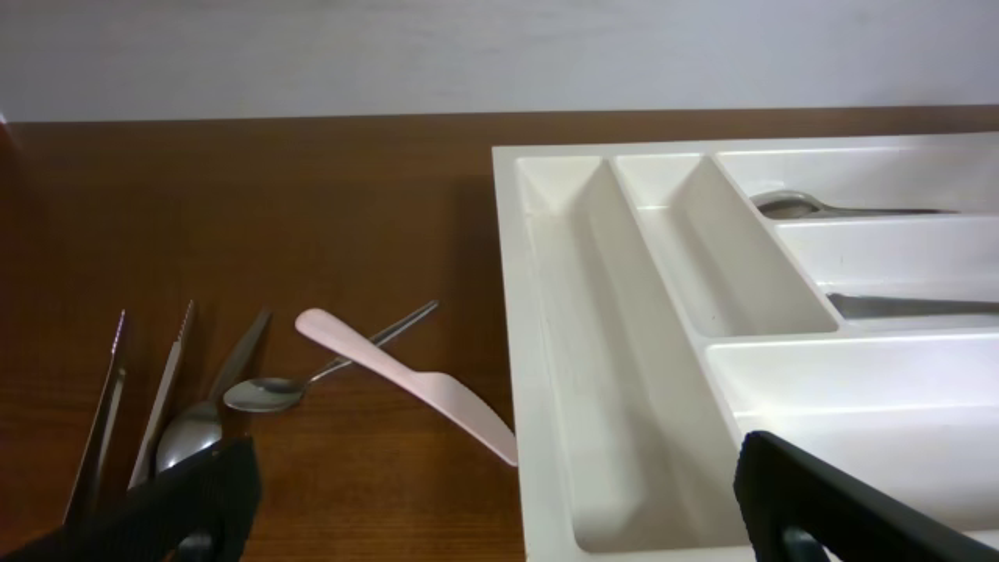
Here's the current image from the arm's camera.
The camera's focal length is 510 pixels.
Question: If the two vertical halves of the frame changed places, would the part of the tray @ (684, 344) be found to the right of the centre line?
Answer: no

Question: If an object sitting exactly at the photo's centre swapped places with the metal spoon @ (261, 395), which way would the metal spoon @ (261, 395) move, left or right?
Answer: right

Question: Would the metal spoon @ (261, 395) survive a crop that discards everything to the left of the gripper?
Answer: no

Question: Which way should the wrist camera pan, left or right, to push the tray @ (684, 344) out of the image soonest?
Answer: left

